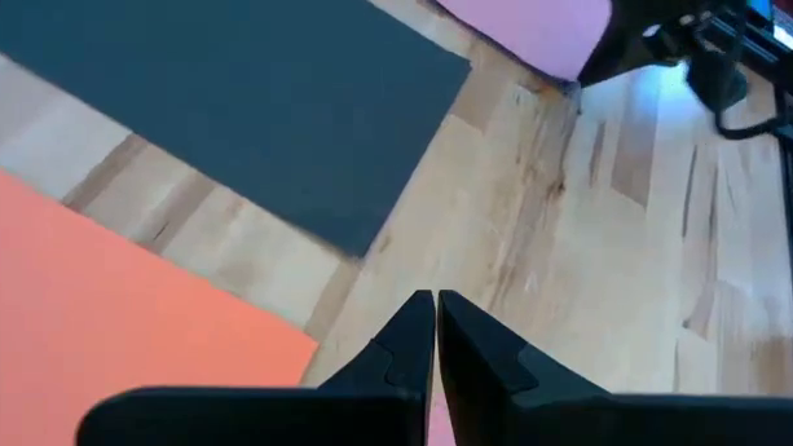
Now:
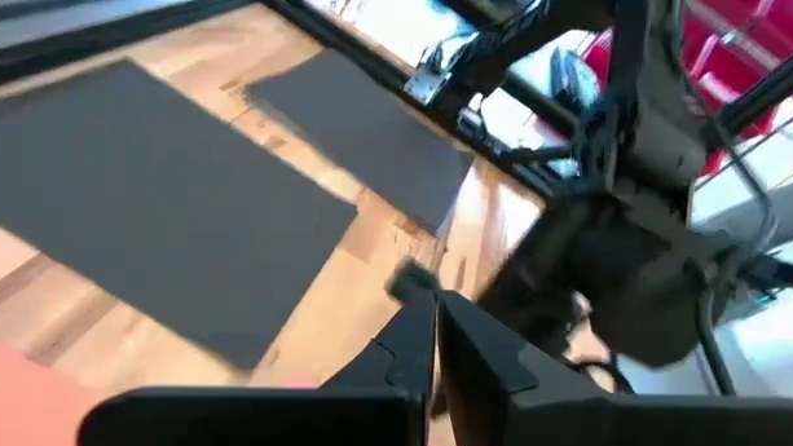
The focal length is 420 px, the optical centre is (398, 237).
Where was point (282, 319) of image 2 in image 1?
[391, 200]
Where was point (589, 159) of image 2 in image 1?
moved
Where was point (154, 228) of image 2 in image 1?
[243, 98]
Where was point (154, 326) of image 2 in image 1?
[256, 210]
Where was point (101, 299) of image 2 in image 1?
[199, 181]
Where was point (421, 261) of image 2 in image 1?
[550, 125]
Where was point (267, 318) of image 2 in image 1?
[374, 199]
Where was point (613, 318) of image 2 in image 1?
moved
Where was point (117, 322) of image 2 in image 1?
[219, 205]
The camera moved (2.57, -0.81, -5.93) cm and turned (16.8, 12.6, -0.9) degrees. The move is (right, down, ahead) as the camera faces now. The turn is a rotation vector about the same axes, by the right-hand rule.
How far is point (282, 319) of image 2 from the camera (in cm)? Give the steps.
Match in image 1: (391, 200)
Lens distortion: small
With the camera's turn undone = (391, 200) rotated by (-16.8, -12.6, 0.9) degrees = (295, 325)
Shift in x = 295 - 282 = 13 px
Pixels from centre = 295 - 398 = -103 px
Depth = (focal length * move right - pixels from centre * move ahead) / shift = (420 * 2.57 - (-103) * (-5.93)) / 13 = (1079.4 - 610.79) / 13 = 468.61 / 13 = 36.0 cm
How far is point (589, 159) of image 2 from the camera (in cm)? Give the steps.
Match in image 1: it moved, so can't triangulate
Depth ~ 26.9 cm
